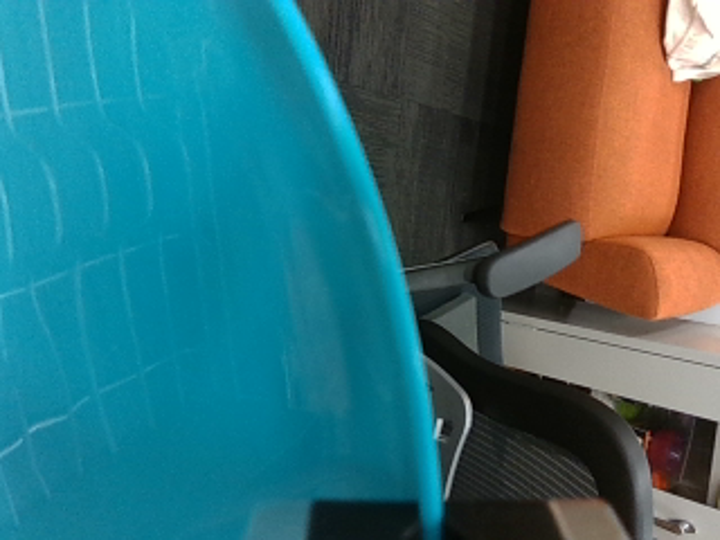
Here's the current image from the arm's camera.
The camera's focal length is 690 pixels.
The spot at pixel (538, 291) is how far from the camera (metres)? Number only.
2.240
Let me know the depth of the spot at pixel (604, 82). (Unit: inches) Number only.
63.4
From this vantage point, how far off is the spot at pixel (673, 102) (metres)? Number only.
1.839
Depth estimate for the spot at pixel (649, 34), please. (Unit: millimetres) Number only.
1656
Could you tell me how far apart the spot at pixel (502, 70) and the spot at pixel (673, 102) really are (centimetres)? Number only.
46.1
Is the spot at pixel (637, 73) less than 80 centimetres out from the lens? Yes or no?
no
